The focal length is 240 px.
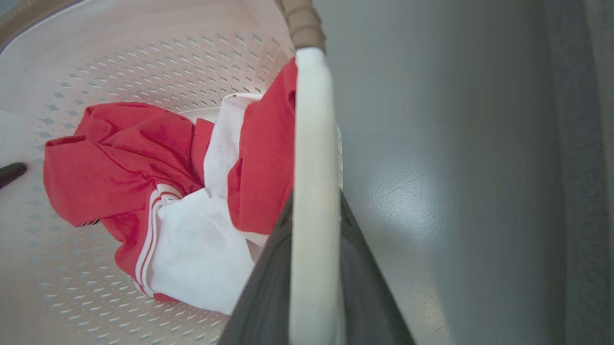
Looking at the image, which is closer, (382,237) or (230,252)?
(230,252)

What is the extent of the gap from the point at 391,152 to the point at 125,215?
25.4 cm

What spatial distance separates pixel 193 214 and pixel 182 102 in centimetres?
12.3

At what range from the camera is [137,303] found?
0.207 m

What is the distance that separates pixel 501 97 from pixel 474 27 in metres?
0.081

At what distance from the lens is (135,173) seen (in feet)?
0.598

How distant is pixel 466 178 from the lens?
22.8cm

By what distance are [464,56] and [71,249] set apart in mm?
432

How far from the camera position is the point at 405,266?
0.782 ft

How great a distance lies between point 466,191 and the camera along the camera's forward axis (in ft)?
0.742

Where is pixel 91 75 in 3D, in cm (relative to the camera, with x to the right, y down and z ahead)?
(-18.4, -8.2, 19.2)

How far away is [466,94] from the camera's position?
234mm

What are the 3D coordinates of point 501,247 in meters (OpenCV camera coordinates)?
(0.176, 0.069, 0.209)

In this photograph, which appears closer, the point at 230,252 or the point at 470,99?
the point at 230,252

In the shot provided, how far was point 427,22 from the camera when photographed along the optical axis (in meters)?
0.255

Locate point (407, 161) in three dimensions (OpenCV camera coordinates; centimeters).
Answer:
(10.5, -1.1, 24.8)

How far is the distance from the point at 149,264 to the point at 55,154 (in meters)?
0.116

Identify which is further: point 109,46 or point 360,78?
point 360,78

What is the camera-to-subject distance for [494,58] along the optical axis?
0.226 m

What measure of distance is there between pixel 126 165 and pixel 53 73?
0.098m

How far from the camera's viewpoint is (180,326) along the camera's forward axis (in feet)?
0.636
